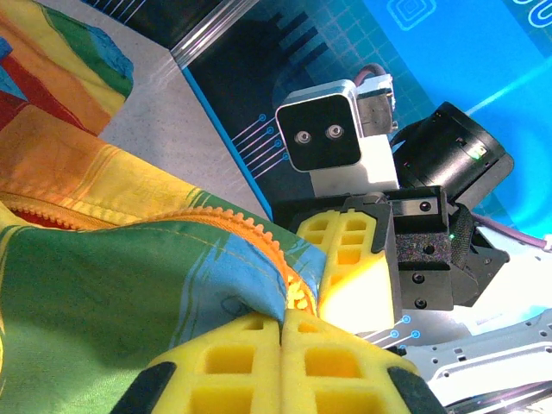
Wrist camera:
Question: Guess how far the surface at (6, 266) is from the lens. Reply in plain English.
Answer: The distance from the camera to the surface at (6, 266) is 91 mm.

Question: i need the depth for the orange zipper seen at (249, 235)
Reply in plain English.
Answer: In camera coordinates, the orange zipper seen at (249, 235) has a depth of 96 mm.

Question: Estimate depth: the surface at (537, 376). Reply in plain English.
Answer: The surface at (537, 376) has a depth from the camera of 362 mm.

